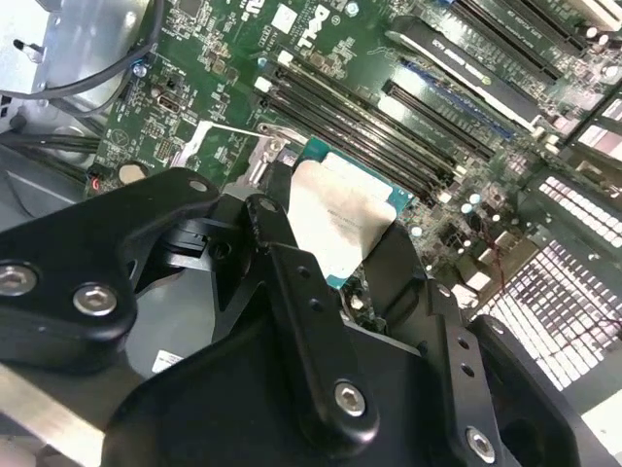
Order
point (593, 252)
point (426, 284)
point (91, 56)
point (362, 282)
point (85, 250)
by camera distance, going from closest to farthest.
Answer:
point (85, 250) → point (426, 284) → point (593, 252) → point (91, 56) → point (362, 282)

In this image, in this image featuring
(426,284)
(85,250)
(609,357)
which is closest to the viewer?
(85,250)

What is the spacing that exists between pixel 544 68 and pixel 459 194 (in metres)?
0.098

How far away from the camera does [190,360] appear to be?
65 millimetres

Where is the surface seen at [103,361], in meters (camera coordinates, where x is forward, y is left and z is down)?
(0.060, 0.033, 0.021)

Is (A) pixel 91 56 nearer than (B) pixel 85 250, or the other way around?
(B) pixel 85 250

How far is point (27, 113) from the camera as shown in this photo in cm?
28.1

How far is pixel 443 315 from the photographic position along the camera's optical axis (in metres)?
0.104

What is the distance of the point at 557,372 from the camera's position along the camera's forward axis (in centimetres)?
22.6

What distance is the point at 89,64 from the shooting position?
0.262 metres

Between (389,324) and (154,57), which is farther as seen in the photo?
(154,57)

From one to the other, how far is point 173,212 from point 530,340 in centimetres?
25.2

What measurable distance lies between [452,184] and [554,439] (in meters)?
0.207

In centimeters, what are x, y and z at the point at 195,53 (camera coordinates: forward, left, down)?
(24.6, 7.3, -11.5)

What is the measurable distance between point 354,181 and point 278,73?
13.1 cm

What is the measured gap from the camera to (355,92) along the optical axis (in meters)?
0.258

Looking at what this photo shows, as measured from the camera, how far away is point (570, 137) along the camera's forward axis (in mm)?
277

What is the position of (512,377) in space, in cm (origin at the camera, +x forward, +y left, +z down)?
(10.0, -5.3, 3.8)

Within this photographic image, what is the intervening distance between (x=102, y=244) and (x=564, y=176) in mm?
288

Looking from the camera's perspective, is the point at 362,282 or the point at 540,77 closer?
the point at 540,77

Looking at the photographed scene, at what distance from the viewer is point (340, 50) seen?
0.246 metres

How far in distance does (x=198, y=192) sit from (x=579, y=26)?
0.886 feet

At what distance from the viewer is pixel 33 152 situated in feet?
0.957
